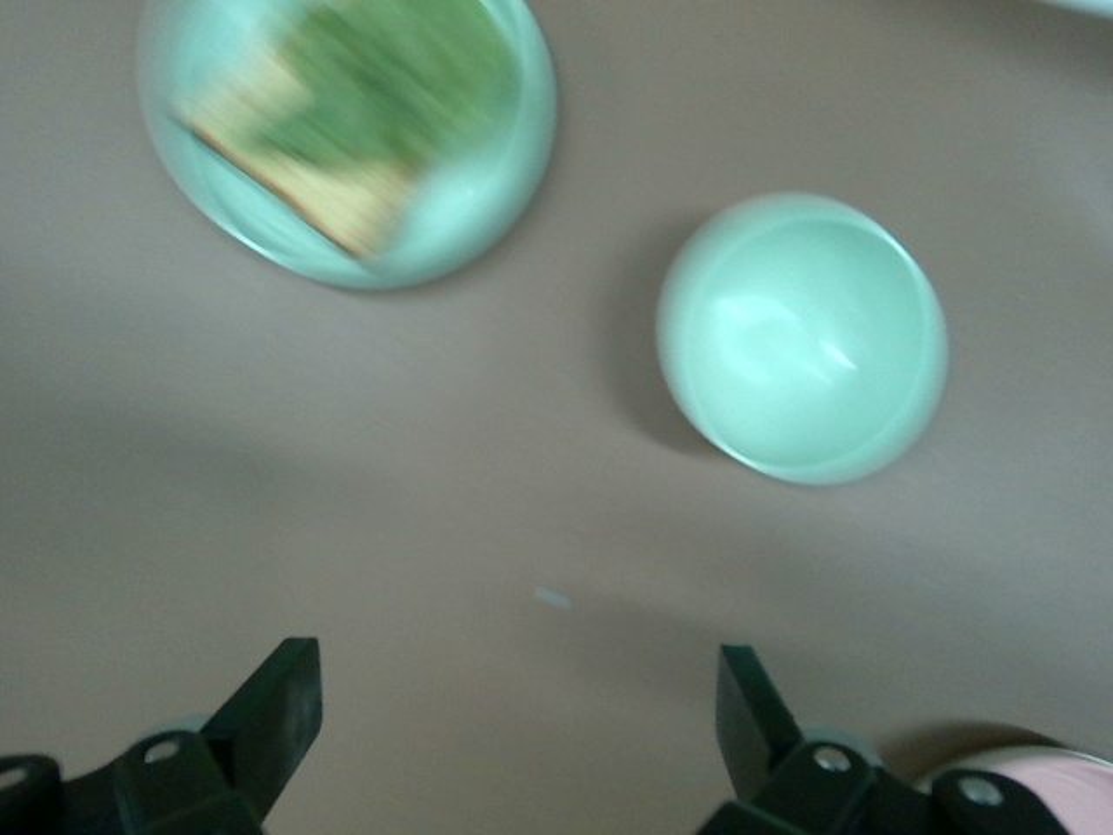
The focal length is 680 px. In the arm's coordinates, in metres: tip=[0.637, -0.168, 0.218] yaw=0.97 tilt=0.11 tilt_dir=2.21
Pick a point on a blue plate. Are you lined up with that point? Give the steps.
Blue plate: pixel (465, 204)
Going straight down, the gripper lands at: (531, 541)
Gap right in the picture ≈ -0.033 m
Gap up in the picture ≈ 0.187 m
Picture right, in the arm's axes = (cos(yaw), sin(yaw)) = (cos(0.97), sin(0.97)) = (0.565, 0.825)
Picture up, in the arm's axes = (-sin(yaw), cos(yaw)) = (-0.825, 0.565)
Move = gap right · picture right + gap up · picture up = -0.033 · (0.565, 0.825) + 0.187 · (-0.825, 0.565) = (-0.173, 0.078) m
New position = tip + move = (0.637, -0.168) + (-0.173, 0.078) = (0.464, -0.090) m
Length of the move = √((-0.173)² + 0.078²) = 0.190 m
Lined up (within 0.02 m)? 0.190 ≥ 0.02, so no
